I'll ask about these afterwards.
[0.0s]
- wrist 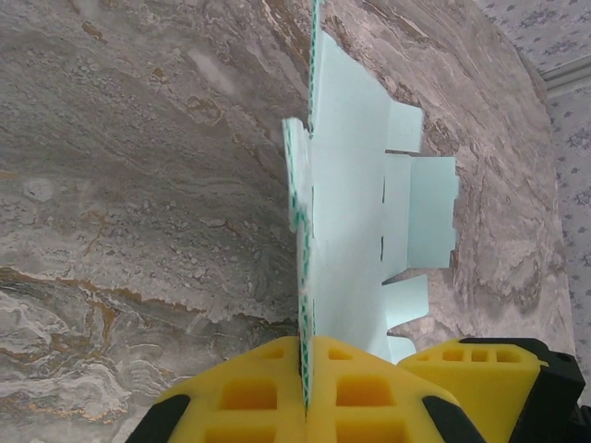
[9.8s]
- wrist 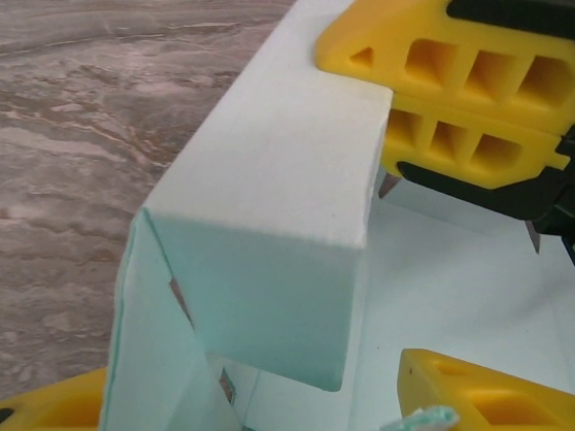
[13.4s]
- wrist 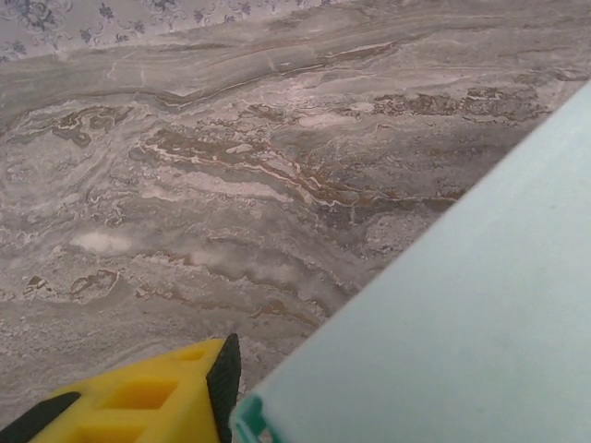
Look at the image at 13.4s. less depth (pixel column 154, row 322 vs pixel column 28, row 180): pixel column 154, row 322
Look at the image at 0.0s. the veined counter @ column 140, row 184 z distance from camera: 182 millimeters
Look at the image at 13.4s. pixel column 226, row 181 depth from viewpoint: 213 millimeters
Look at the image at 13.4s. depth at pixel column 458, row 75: 281 millimeters
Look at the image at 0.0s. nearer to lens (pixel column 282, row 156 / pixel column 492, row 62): pixel column 282, row 156
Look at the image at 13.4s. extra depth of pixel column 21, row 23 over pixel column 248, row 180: 127 millimeters
